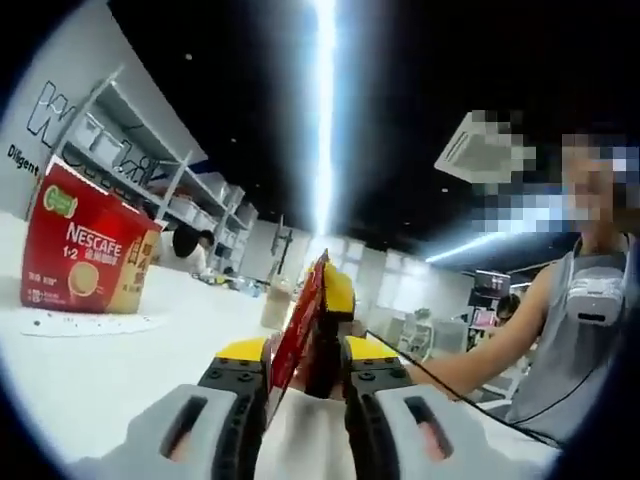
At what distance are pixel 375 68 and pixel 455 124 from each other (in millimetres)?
915

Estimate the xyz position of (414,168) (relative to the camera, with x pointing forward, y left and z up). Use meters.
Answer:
(2.304, -1.271, 0.935)

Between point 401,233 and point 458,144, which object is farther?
point 401,233

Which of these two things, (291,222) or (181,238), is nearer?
(181,238)

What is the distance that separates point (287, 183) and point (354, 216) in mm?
1497

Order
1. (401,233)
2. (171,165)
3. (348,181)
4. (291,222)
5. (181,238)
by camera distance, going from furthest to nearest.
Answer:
(291,222) > (401,233) > (348,181) > (171,165) > (181,238)

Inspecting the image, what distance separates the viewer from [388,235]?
4566mm

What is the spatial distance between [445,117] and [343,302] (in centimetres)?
212.0

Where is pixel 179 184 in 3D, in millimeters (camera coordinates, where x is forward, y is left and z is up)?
(2597, 1972, 872)

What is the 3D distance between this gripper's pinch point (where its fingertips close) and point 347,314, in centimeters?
5.5

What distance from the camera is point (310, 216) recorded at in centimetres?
482.5

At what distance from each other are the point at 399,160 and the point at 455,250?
286.9cm

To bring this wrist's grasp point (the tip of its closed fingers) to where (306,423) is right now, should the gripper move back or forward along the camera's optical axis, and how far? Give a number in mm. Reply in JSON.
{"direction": "forward", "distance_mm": 42}

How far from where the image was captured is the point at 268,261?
4545 millimetres

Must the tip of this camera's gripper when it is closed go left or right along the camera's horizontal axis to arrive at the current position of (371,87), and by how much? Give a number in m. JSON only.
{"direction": "right", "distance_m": 0.523}

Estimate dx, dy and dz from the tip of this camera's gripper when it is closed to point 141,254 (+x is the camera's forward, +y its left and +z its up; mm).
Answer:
(137, 277, 32)

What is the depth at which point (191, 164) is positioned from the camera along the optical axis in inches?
114.26

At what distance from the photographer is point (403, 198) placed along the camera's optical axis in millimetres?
3028

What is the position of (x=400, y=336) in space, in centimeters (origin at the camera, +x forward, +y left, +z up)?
(387.0, -184.8, -195.9)

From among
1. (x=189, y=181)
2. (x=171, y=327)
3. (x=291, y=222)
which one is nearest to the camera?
(x=171, y=327)

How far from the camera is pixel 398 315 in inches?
172.53

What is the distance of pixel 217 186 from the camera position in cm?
312.3

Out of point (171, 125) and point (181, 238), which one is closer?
point (181, 238)

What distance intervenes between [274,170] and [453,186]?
2.75 metres

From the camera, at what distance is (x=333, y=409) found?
21.0 cm

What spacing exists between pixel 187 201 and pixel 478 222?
445.3 cm

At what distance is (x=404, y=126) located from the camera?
175.2 centimetres
